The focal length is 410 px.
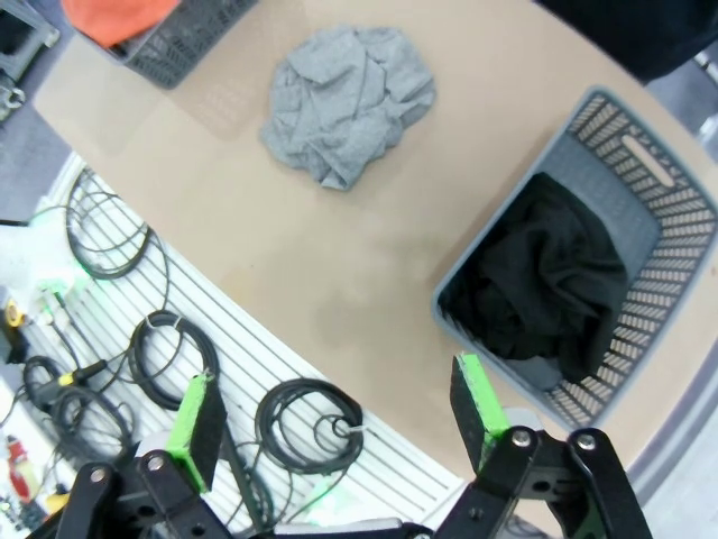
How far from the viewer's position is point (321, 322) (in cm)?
49.9

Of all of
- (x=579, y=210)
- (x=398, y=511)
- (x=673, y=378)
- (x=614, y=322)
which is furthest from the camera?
(x=398, y=511)

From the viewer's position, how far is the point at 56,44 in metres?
1.50

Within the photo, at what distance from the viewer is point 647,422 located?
0.45m

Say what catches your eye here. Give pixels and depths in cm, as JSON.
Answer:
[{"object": "black bottoms", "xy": [550, 292], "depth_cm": 34.0}]

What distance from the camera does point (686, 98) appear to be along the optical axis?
1198mm

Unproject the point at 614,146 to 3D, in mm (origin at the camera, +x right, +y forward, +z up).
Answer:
(302, 399, 158)

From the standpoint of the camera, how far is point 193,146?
51.2 cm

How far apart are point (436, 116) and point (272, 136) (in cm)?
20.7

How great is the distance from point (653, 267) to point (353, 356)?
396 mm

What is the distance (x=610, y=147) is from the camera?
0.41 metres

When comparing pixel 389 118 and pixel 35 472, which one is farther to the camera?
pixel 35 472

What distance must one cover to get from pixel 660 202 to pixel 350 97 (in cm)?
40.6

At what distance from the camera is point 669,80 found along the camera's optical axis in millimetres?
1207

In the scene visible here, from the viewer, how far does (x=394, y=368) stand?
49.0 cm

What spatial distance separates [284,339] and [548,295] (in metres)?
0.32

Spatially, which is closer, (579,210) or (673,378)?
(579,210)

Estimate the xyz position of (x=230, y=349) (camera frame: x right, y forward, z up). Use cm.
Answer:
(-21.7, 66.6, -11.8)
